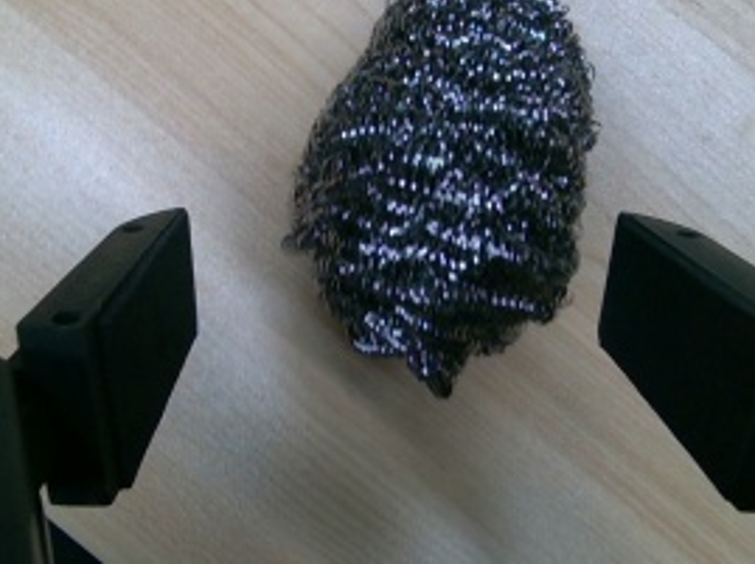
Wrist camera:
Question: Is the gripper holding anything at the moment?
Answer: No, nothing is in its grip.

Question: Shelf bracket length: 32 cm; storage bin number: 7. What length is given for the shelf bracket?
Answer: 32 cm

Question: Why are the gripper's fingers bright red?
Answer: The gripper's fingers are actually black, not red.

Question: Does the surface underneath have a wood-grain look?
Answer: Yes, it does.

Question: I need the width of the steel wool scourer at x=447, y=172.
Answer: around 4.6 cm

